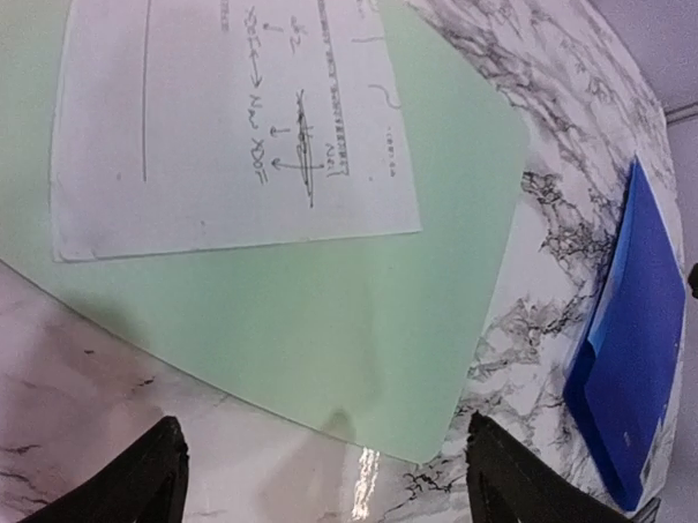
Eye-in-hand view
**From the camera's view, to which side is the gripper displaced from the glossy blue folder, left or right? Answer in JSON.**
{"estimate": "left"}

**Which way should the camera pan to bring the paper at column 230, row 118 to the middle of the frame: left or right? Answer in JSON.**
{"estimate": "left"}

